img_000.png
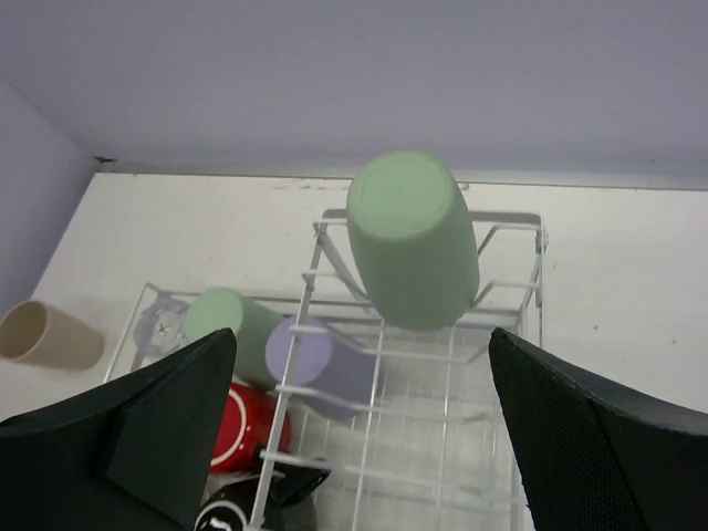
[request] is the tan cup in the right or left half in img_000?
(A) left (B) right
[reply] A
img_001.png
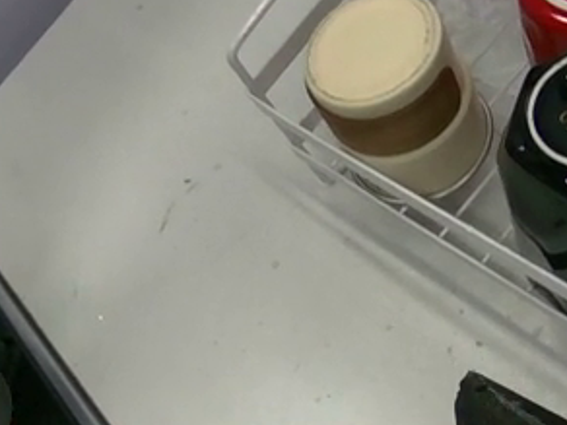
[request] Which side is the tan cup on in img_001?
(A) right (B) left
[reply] A
